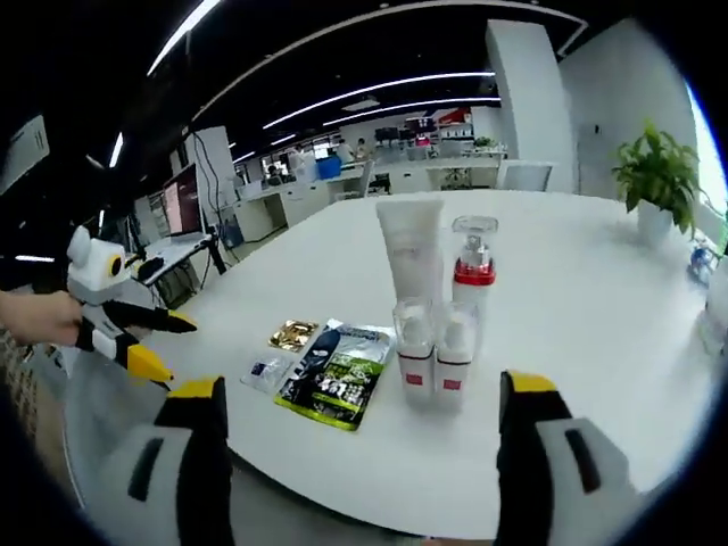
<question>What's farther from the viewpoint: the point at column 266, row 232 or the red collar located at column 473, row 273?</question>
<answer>The point at column 266, row 232</answer>
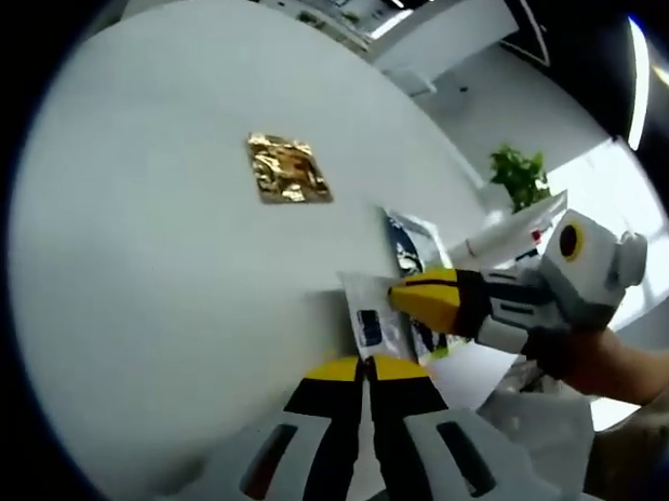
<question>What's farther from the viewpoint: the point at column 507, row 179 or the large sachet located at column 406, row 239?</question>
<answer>The point at column 507, row 179</answer>
